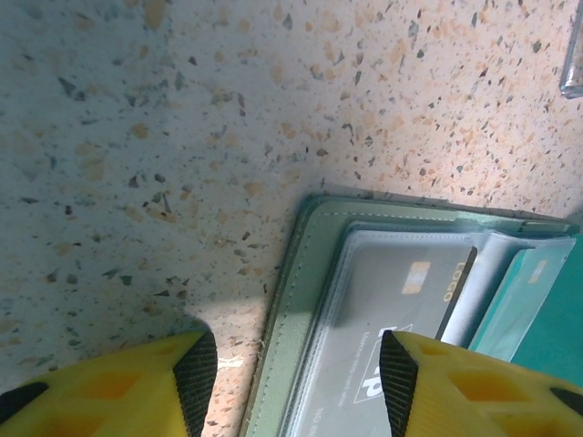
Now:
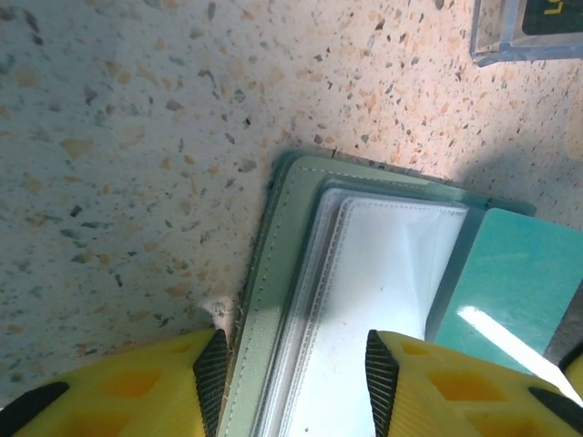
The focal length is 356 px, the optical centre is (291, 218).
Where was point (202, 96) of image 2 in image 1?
[343, 142]
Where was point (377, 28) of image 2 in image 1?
[481, 75]
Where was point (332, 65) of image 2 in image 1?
[442, 109]
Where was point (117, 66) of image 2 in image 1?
[290, 124]
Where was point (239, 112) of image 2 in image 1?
[367, 153]
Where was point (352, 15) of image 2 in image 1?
[462, 66]
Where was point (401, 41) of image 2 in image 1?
[499, 83]
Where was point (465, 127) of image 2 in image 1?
[548, 152]
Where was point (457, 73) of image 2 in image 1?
[546, 105]
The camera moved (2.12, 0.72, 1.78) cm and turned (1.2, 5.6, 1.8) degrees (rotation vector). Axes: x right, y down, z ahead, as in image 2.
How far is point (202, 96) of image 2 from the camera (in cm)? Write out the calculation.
Same point in image 1: (343, 142)
Lens distortion: small
Without the rotation = (343, 142) rotated by (-1.2, -5.6, -1.8) degrees = (305, 149)
Parallax in x = 305 − 202 = 103 px
Pixels from centre = 305 − 291 = 14 px
Depth = (focal length × move right − pixels from centre × move ahead) / parallax = (356 × 2.12 − 14 × 1.78) / 103 = (754.72 − 24.92) / 103 = 729.8 / 103 = 7.1 cm
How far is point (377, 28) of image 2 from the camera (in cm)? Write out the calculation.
Same point in image 1: (481, 75)
Lens distortion: small
Without the rotation = (481, 75) rotated by (-1.2, -5.6, -1.8) degrees = (433, 85)
Parallax in y = 85 − 28 = 57 px
Pixels from centre = 85 − 218 = -133 px
Depth = (focal length × move down − pixels from centre × move ahead) / parallax = (356 × 0.72 − (-133) × 1.78) / 57 = (256.32 − (-236.74)) / 57 = 493.06 / 57 = 8.7 cm
